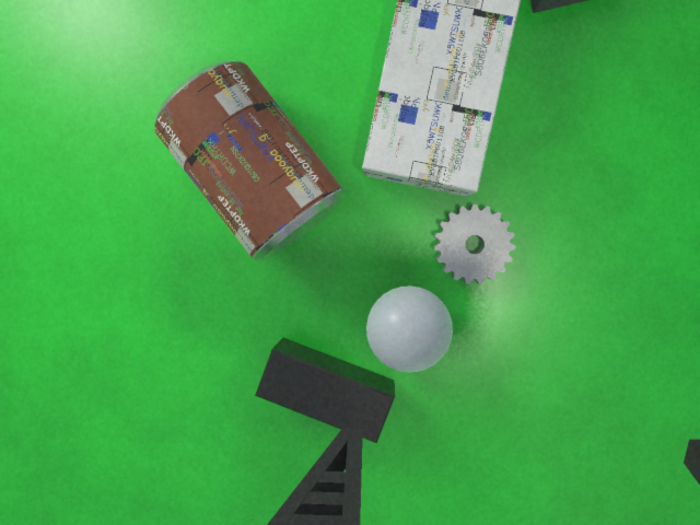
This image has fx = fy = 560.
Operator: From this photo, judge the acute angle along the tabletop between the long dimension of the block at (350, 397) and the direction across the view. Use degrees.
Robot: 20
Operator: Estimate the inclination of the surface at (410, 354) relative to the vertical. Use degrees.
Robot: 64
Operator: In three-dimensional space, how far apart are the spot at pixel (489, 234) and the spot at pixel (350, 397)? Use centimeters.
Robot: 14
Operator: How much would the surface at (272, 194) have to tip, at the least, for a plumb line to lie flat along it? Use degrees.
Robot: 85
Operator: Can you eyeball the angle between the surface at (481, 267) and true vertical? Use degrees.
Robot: 90
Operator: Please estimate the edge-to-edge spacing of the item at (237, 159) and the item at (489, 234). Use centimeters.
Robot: 7
